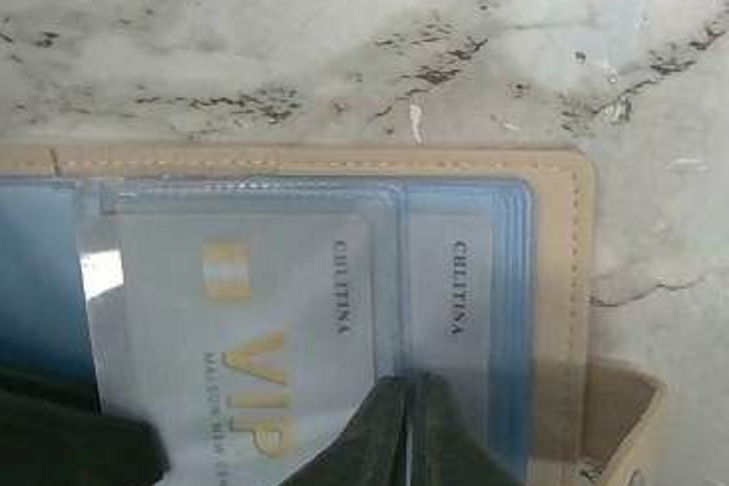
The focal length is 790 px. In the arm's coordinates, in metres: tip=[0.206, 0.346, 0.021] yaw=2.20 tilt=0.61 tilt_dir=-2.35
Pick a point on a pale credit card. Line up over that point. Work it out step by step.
Pale credit card: at (236, 347)
Spot straight below the gripper: (422, 376)
Offset right in the picture ≈ -0.036 m
Offset up in the picture ≈ 0.008 m
Picture right, in the arm's axes = (cos(yaw), sin(yaw)) = (cos(2.20), sin(2.20)) = (-0.589, 0.808)
Picture up, in the arm's axes = (-sin(yaw), cos(yaw)) = (-0.808, -0.589)
Move = offset right * picture right + offset up * picture up = -0.036 * (-0.589, 0.808) + 0.008 * (-0.808, -0.589) = (0.015, -0.034) m
New position = tip + move = (0.206, 0.346) + (0.015, -0.034) = (0.221, 0.312) m
Distance to move = sqrt(0.015^2 + (-0.034)^2) = 0.037 m
Lined up before the move (within 0.02 m)? 0.037 >= 0.02, so no
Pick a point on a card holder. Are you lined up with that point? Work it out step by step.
Card holder: at (558, 289)
Spot straight below the gripper: (422, 376)
Offset right in the picture ≈ 0.026 m
Offset up in the picture ≈ 0.019 m
Picture right, in the arm's axes = (cos(yaw), sin(yaw)) = (cos(2.20), sin(2.20)) = (-0.589, 0.808)
Picture up, in the arm's axes = (-sin(yaw), cos(yaw)) = (-0.808, -0.589)
Move = offset right * picture right + offset up * picture up = 0.026 * (-0.589, 0.808) + 0.019 * (-0.808, -0.589) = (-0.031, 0.010) m
New position = tip + move = (0.206, 0.346) + (-0.031, 0.010) = (0.175, 0.356) m
Distance to move = sqrt((-0.031)^2 + 0.010^2) = 0.033 m
Lined up (within 0.02 m)? 0.033 >= 0.02, so no
